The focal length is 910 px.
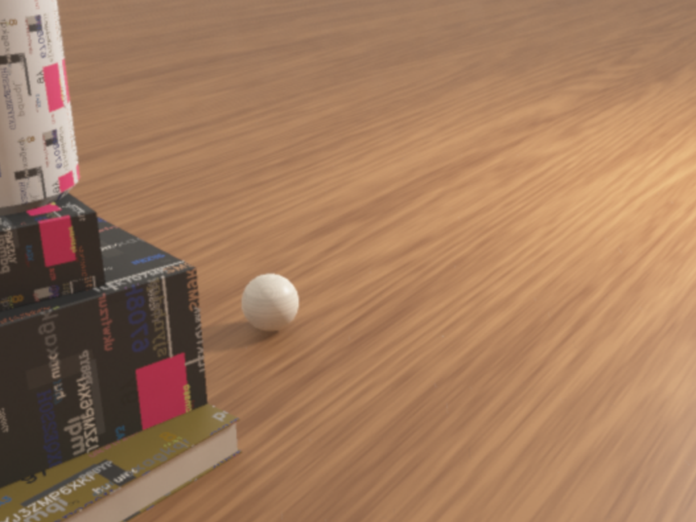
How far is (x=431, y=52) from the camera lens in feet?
5.797

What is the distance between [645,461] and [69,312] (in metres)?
0.309

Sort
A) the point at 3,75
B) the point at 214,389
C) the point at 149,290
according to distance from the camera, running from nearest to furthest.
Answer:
the point at 3,75, the point at 149,290, the point at 214,389

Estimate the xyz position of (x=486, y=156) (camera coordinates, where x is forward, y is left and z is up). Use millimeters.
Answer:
(1061, -162, 122)

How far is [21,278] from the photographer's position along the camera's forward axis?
1.401 feet

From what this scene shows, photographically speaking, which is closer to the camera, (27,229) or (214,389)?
(27,229)

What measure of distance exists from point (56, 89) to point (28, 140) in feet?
0.096

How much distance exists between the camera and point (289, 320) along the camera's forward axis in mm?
631

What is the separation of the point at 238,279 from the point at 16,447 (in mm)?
310

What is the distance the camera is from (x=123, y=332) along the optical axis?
45.7 cm

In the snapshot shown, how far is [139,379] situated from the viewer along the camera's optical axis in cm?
47.1

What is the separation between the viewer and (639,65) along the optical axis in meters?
1.612

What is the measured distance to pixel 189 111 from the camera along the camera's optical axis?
129.9cm

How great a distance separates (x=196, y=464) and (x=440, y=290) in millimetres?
285

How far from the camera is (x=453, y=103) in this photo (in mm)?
1331

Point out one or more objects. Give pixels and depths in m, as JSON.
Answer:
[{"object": "ball", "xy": [270, 303], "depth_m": 0.618}]

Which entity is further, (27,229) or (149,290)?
(149,290)

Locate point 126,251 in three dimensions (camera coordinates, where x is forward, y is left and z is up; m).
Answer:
(0.497, 0.121, 0.005)
